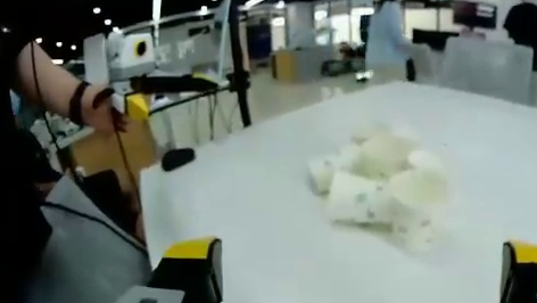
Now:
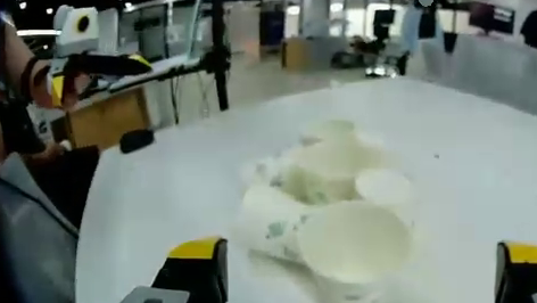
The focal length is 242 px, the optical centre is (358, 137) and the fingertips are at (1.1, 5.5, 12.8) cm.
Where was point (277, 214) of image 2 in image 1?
[360, 188]
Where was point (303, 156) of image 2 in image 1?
[365, 149]
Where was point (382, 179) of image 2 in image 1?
[426, 155]
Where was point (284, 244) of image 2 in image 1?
[367, 207]
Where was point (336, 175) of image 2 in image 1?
[392, 158]
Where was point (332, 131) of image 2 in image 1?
[375, 131]
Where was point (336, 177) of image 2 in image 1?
[392, 159]
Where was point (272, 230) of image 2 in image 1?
[359, 198]
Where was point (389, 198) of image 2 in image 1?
[434, 166]
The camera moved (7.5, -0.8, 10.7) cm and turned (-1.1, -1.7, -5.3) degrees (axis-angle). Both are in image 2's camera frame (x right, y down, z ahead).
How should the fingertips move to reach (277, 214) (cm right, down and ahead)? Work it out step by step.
Same point in image 1: (360, 188)
Lens distortion: too large to triangulate
Depth by eye ≈ 18.9 cm
Right of the camera ≈ -6.8 cm
Down from the camera ≈ 6.5 cm
From the fingertips = (right, down, depth) - fingertips = (-6.8, 6.5, 18.9) - (1.1, 5.5, 12.8) = (-7.9, 1.0, 6.1) cm
Would closing now pinch that exact spot? no
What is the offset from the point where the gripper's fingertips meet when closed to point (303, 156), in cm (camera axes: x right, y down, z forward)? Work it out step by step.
Same point in image 1: (365, 149)
Lens distortion: small
Corrected for the turn = (365, 149) rotated by (1.1, 1.7, 5.3) degrees = (371, 145)
Shift in x = 371 - 303 = 68 px
Pixels from centre = 371 - 358 = 13 px
Depth = (focal length · move right - pixels from centre · move ahead) / shift = (242 · 7.5 - 13 · 10.7) / 68 = (1815 - 139.1) / 68 = 1675.9 / 68 = 24.6 cm
Right of the camera = (x - centre x) · depth / focal length = (303 - 358) · 24.6 / 242 = -5.6 cm
Down from the camera = (y - centre y) · depth / focal length = (156 - 137) · 24.6 / 242 = 1.9 cm
From the fingertips = (right, down, depth) - fingertips = (-5.6, 1.9, 24.6) - (1.1, 5.5, 12.8) = (-6.7, -3.6, 11.8) cm
Would closing now pinch that exact spot? no
